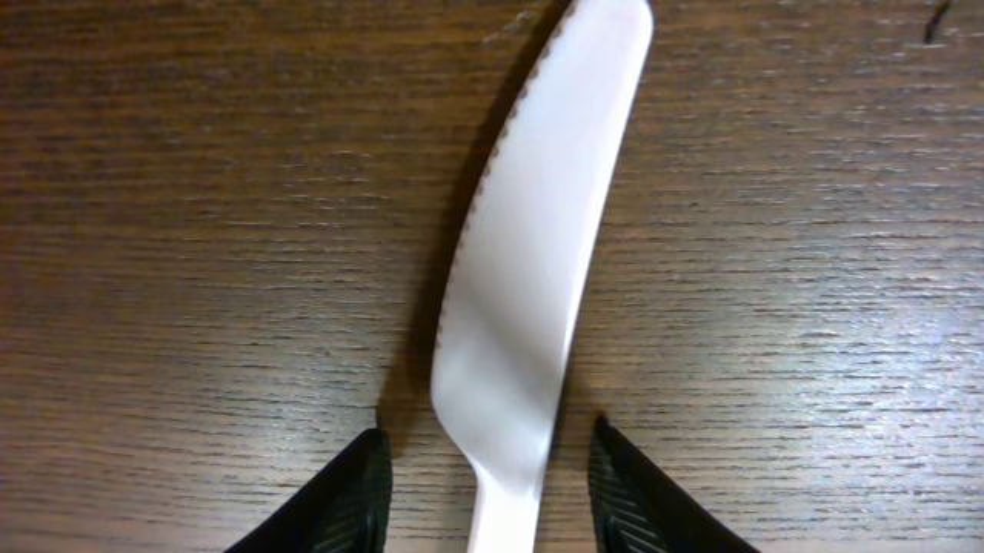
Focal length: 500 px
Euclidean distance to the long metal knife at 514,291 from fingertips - 34 millimeters
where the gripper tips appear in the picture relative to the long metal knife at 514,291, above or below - below
